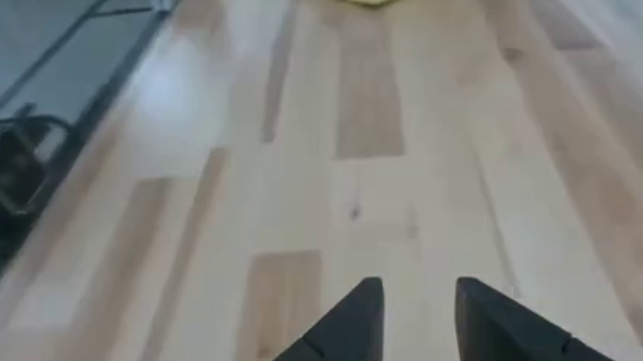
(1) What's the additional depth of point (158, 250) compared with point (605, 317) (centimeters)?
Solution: 7.8 centimetres
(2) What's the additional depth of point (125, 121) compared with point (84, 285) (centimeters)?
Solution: 12.4 centimetres
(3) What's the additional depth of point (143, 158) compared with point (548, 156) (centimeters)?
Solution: 6.3 centimetres
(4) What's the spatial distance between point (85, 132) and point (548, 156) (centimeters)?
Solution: 32.8 centimetres
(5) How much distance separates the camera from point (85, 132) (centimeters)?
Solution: 38.1 centimetres
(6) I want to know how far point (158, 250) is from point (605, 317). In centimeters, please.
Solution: 22.8 centimetres
